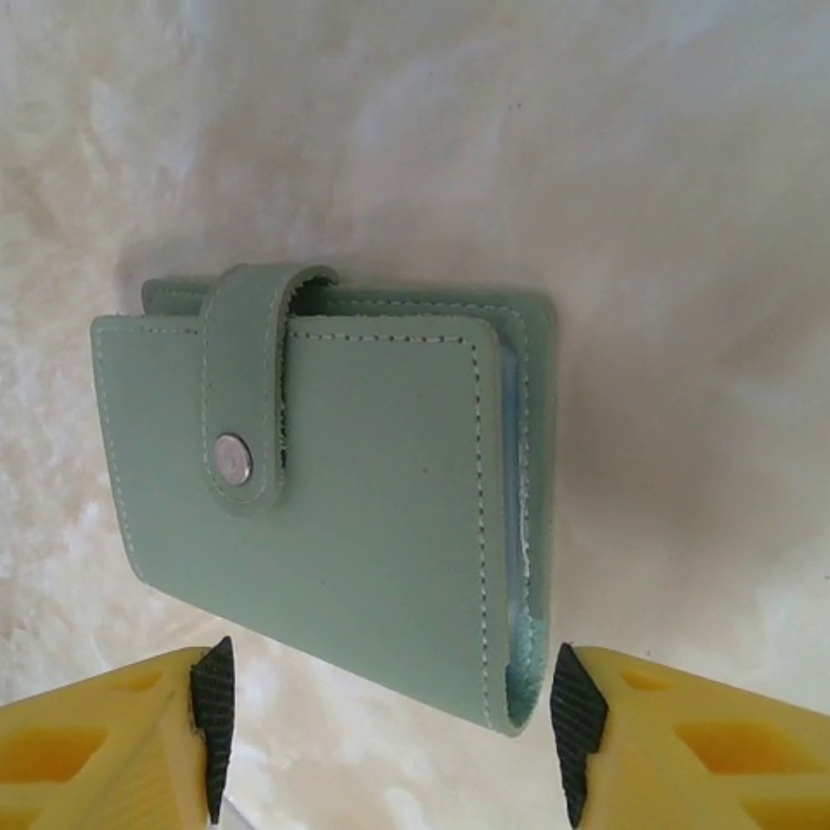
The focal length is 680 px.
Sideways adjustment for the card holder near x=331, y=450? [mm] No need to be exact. left by 10mm
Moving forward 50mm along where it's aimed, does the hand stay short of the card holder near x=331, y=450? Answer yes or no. no
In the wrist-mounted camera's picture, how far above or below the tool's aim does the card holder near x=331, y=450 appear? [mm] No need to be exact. up by 20mm
